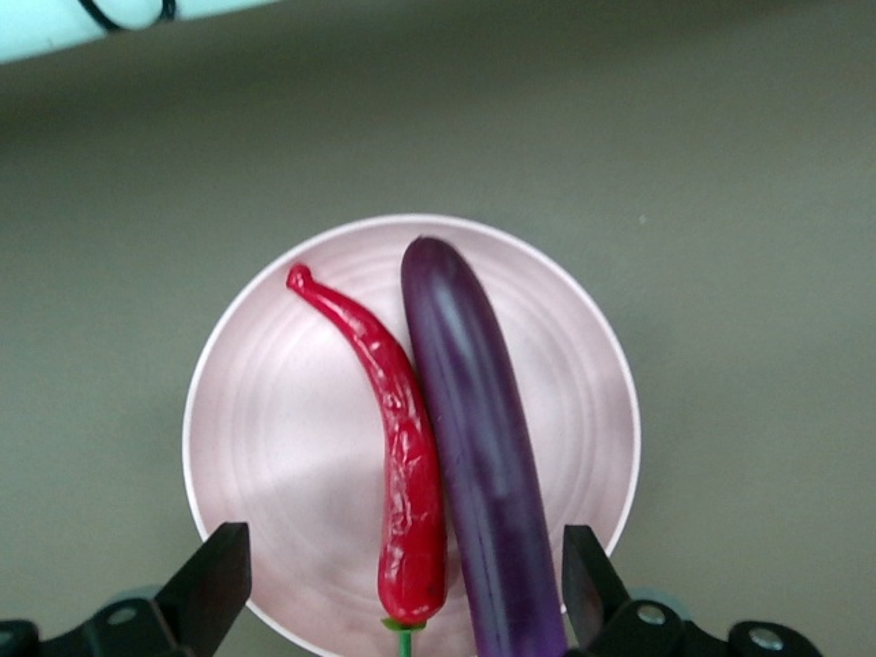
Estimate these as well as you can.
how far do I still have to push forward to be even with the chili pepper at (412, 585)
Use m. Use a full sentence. Ignoring sideways offset, the chili pepper at (412, 585) is ahead of the fingertips along the approach axis by 0.050 metres.
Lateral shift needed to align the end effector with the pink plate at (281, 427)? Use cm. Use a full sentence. The lateral move that lines the hand up with the pink plate at (281, 427) is 6.3 centimetres left.
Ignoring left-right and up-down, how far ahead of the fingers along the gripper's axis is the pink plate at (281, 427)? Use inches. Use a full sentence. The gripper's remaining advance to be level with the pink plate at (281, 427) is 3.1 inches.
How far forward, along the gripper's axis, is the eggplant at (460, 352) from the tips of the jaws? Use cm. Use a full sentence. The forward distance from the fingertips along the gripper's axis to the eggplant at (460, 352) is 4.5 centimetres.
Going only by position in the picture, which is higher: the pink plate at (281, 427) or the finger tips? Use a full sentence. In the picture, the pink plate at (281, 427) appears higher than the finger tips.
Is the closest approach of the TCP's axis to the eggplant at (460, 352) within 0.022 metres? No
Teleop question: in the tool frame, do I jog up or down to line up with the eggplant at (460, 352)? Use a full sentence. To aim directly at the eggplant at (460, 352), the end effector must shift, in its own frame, up.
